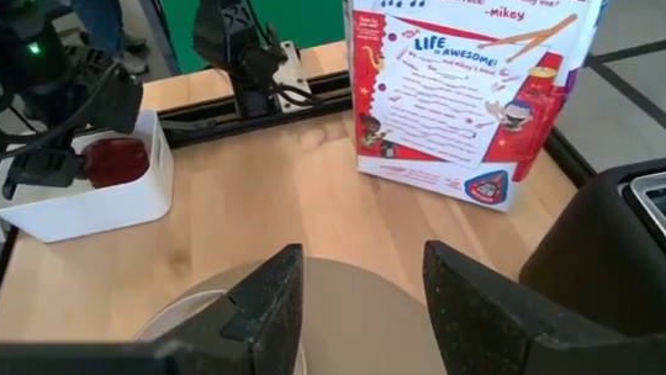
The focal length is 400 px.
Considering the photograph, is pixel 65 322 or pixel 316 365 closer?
pixel 316 365

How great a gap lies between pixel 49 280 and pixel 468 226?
50.5 centimetres

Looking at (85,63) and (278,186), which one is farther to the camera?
(278,186)

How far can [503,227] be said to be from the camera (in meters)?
0.47

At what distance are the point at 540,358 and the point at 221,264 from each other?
1.451 feet

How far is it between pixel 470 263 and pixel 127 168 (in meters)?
0.53

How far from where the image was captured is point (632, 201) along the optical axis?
0.27 meters

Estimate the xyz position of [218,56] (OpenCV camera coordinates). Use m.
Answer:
(-0.143, -0.164, 0.499)

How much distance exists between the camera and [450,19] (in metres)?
0.36

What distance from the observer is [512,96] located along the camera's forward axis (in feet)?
1.25

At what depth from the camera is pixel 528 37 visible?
1.117 ft

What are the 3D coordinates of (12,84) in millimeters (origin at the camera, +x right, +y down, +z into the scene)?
(-288, -93, 350)

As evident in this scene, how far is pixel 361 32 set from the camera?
0.40 metres

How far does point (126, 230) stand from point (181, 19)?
150.8 centimetres

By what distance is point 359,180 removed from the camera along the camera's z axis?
1.742 feet

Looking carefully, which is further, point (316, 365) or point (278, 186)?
point (278, 186)

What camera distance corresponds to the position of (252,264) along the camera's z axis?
461 millimetres

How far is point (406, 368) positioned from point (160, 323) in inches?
9.88

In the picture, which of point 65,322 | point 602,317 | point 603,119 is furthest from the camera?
point 603,119

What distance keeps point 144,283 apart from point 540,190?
488mm

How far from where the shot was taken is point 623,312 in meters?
0.27

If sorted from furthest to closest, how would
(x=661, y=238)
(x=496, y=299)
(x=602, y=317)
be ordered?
(x=602, y=317) → (x=661, y=238) → (x=496, y=299)

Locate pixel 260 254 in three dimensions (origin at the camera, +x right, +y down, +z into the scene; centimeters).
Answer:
(-8.5, 7.9, 46.9)
